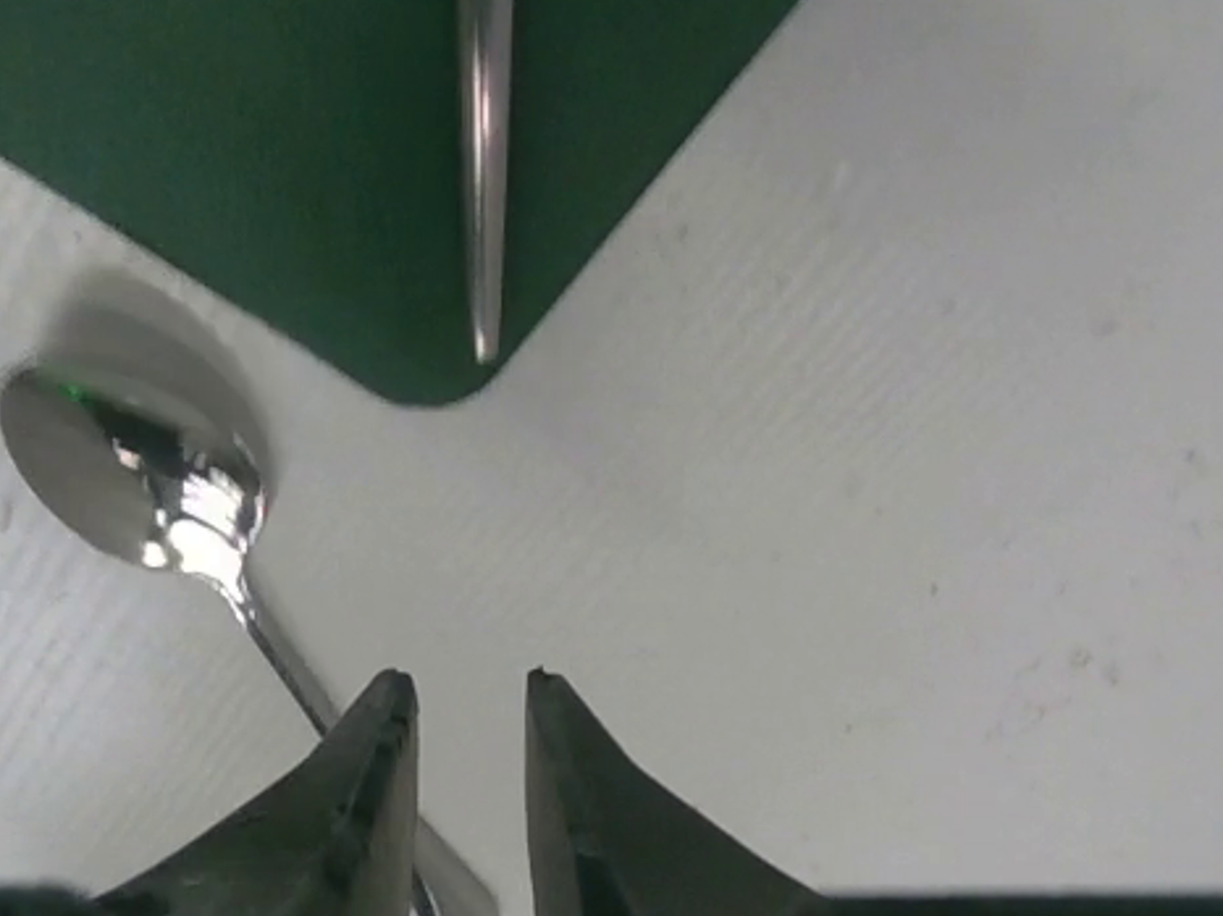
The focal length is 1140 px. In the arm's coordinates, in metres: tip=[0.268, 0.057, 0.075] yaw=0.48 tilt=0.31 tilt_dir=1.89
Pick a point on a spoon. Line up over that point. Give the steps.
Spoon: at (132, 437)
Spot straight below the gripper: (455, 465)
Offset right in the image ≈ -0.056 m
Offset up in the image ≈ 0.008 m
Image right, in the arm's axes = (cos(yaw), sin(yaw)) = (cos(0.48), sin(0.48)) = (0.887, 0.462)
Image up, in the arm's axes = (-sin(yaw), cos(yaw)) = (-0.462, 0.887)
Move = offset right · image right + offset up · image up = -0.056 · (0.887, 0.462) + 0.008 · (-0.462, 0.887) = (-0.053, -0.019) m
Goal = tip + move = (0.268, 0.057) + (-0.053, -0.019) = (0.215, 0.038) m
Length of the move = √((-0.053)² + (-0.019)²) = 0.056 m
Lined up already (within 0.02 m)? 0.056 ≥ 0.02, so no
